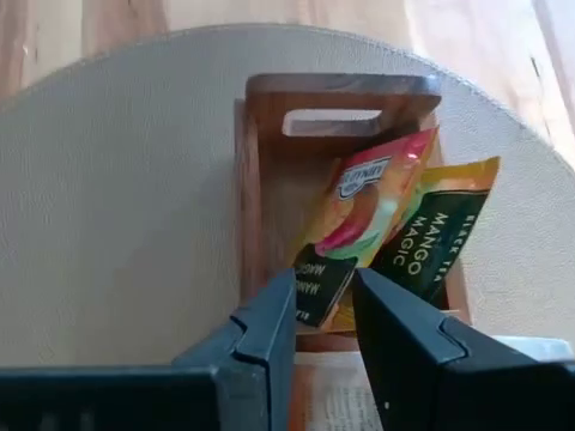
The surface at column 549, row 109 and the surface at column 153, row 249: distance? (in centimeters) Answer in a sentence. The real-world distance between the surface at column 549, row 109 and the surface at column 153, row 249 is approximately 23 centimeters.
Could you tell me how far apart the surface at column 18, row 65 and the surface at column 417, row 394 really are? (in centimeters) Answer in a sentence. The surface at column 417, row 394 lies at a distance from the surface at column 18, row 65 of about 22 centimeters.
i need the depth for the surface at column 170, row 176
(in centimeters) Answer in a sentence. The camera sees the surface at column 170, row 176 at a depth of 18 centimeters.
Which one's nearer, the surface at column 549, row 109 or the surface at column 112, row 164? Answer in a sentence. Of the surface at column 112, row 164 and the surface at column 549, row 109, the one nearer the lens is the surface at column 112, row 164.
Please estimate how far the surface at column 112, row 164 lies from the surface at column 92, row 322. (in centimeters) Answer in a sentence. The segment joining the surface at column 112, row 164 and the surface at column 92, row 322 has a length of 7 centimeters.
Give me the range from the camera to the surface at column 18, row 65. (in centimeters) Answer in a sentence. Measured from the camera, the surface at column 18, row 65 is 19 centimeters away.
